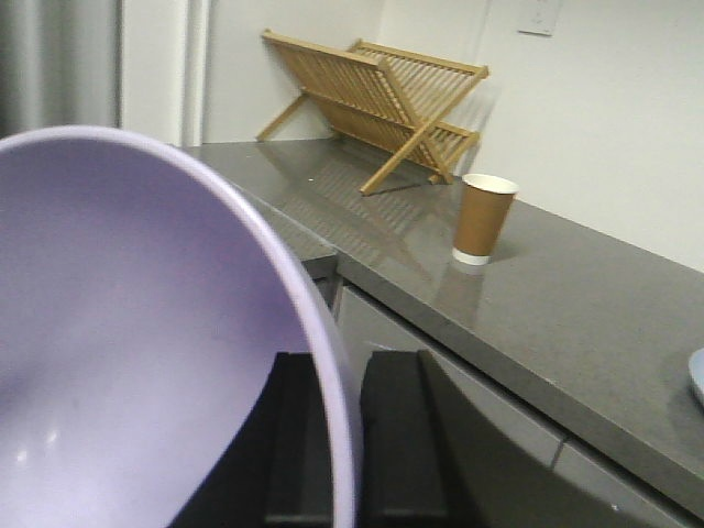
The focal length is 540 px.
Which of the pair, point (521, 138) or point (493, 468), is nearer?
point (493, 468)

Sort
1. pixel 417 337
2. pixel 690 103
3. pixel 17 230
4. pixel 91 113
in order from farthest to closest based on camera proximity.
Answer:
1. pixel 91 113
2. pixel 690 103
3. pixel 417 337
4. pixel 17 230

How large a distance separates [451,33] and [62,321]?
137.8 centimetres

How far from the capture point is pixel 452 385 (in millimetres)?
102

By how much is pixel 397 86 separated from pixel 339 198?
24.8 cm

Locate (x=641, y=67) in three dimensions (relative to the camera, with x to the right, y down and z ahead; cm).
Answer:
(55.6, -34.3, 105.3)

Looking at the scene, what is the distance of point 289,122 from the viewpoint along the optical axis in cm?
146.4

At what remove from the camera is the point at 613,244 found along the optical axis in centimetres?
108.8

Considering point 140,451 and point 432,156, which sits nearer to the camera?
point 140,451

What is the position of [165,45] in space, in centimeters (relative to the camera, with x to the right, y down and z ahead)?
(-39.9, -43.4, 118.3)

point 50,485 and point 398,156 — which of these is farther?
point 398,156

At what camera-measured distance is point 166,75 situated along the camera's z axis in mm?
1210

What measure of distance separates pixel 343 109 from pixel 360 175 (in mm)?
197

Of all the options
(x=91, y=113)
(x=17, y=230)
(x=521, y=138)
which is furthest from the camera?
(x=521, y=138)

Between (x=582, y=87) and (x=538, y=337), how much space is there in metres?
0.672

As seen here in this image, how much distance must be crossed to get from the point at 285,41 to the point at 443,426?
1.263 metres

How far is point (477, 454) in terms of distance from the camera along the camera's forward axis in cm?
7.8

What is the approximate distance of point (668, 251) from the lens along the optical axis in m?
1.066

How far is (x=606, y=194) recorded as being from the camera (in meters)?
1.138

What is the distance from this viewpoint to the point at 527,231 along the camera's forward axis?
1.085 meters

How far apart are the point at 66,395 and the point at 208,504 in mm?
106

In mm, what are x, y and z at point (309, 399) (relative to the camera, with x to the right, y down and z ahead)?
(-7, 27, 96)

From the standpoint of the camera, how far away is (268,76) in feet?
4.499
